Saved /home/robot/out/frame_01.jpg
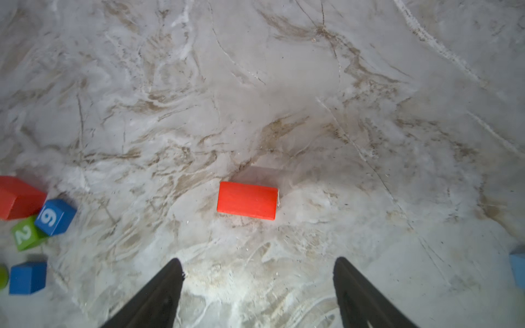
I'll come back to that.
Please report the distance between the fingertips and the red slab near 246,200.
around 9.1 centimetres
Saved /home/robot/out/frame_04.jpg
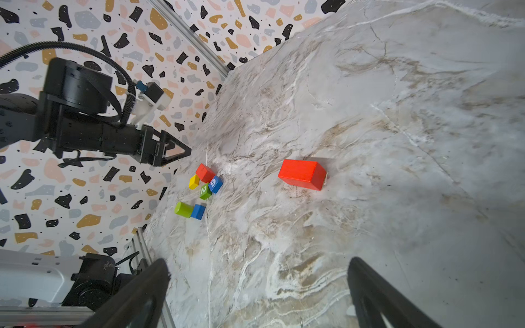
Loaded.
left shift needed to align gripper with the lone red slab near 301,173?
nope
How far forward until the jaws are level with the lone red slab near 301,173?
around 15.6 centimetres
